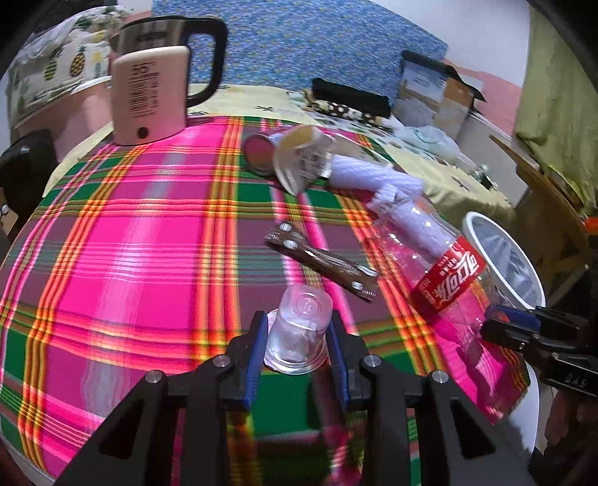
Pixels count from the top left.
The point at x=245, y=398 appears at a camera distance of 6.5 cm.
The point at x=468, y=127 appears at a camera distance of 99.7 cm.
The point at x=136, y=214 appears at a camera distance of 17.2 cm.
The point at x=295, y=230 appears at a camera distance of 18.4 cm.
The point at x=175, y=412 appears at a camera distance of 6.1 cm.
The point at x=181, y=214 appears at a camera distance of 18.5 cm.
